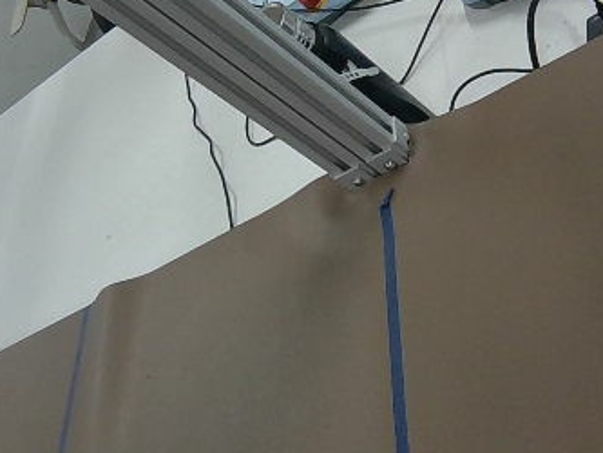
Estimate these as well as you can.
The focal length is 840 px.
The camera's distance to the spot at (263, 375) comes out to 671 mm.
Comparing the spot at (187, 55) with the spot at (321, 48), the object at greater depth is the spot at (321, 48).
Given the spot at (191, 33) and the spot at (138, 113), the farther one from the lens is the spot at (138, 113).
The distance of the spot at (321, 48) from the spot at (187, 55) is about 144 mm.
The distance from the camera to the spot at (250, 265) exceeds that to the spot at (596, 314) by 251 mm.
